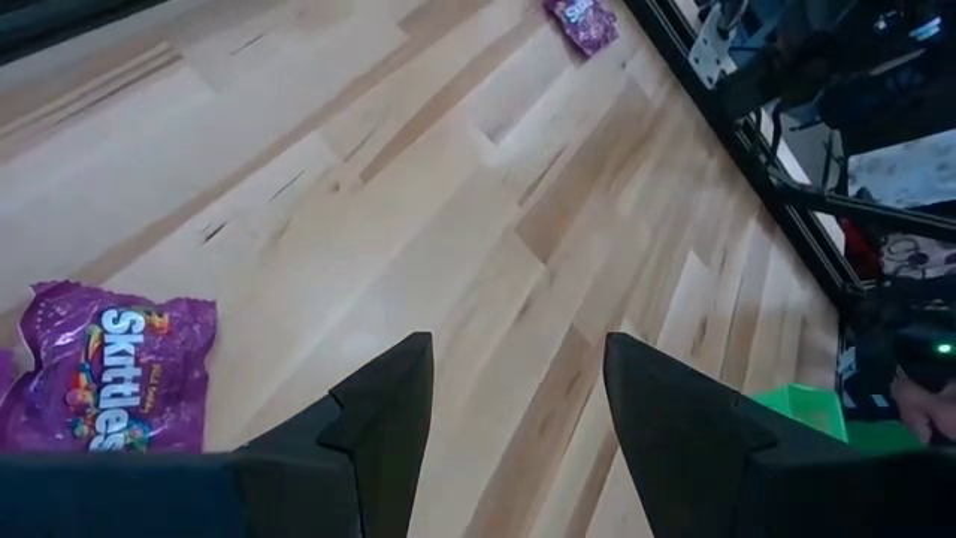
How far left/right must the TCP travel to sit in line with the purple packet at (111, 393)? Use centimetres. Looks like 15.9 centimeters left.
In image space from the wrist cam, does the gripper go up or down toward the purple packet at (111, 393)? Down in the wrist-cam view.
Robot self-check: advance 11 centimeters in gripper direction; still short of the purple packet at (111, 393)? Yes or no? no
